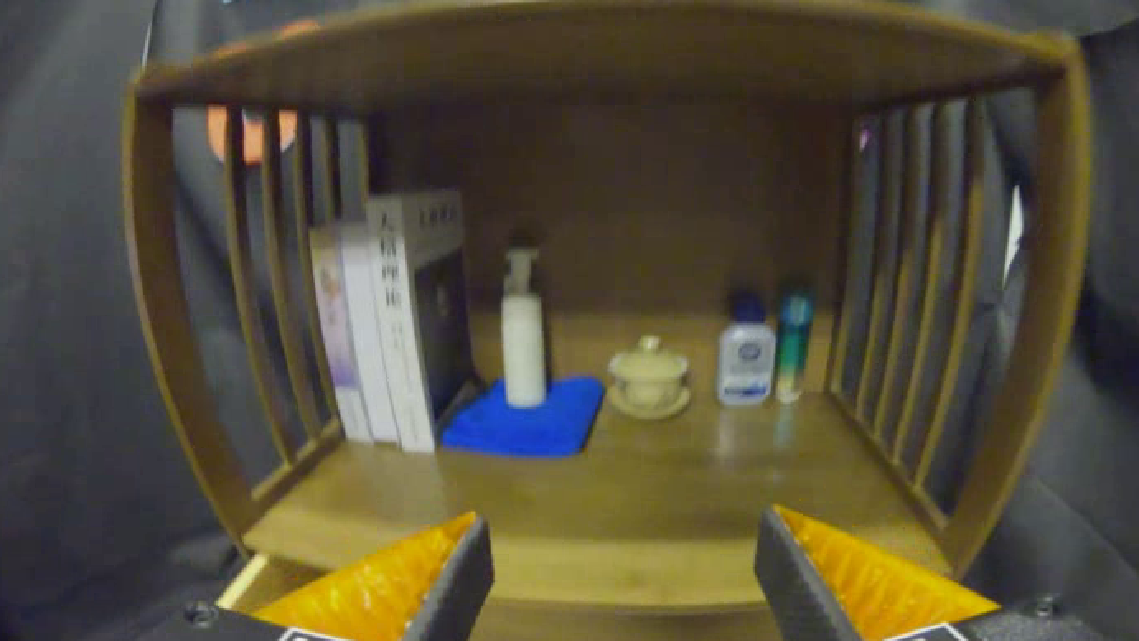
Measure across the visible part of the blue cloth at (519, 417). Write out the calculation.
Physical size: about 13.7 cm
Edge pixels: (455, 417), (594, 417)
Size in pixels = 594 - 455 = 139 px
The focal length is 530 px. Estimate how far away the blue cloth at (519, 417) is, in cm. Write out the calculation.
Distance = focal length * physical size / size in pixels = 530 * 13.7 / 139 = 52.2 cm
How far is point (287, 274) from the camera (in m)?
0.40
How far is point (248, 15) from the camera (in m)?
0.69
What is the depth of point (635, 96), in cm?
48.1
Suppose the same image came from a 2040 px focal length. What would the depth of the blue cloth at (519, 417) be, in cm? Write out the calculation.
Distance = focal length * physical size / size in pixels = 2040 * 13.7 / 139 = 201.1 cm
